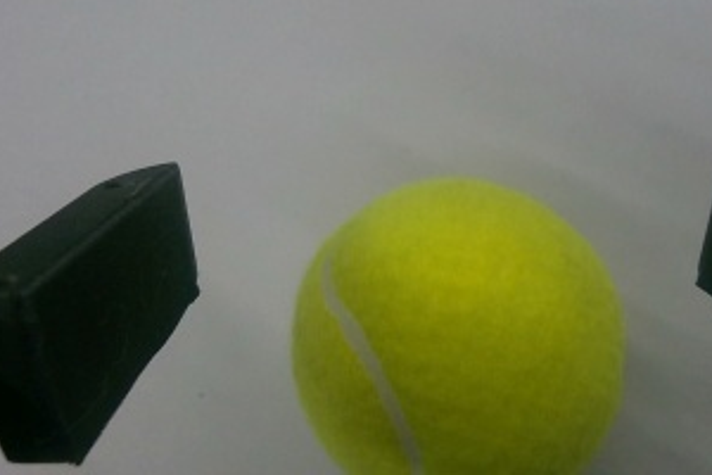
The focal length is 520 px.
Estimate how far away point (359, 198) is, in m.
0.17
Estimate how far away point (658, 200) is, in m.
0.15
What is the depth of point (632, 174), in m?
0.15
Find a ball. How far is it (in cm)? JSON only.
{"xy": [459, 321], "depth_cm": 8.1}
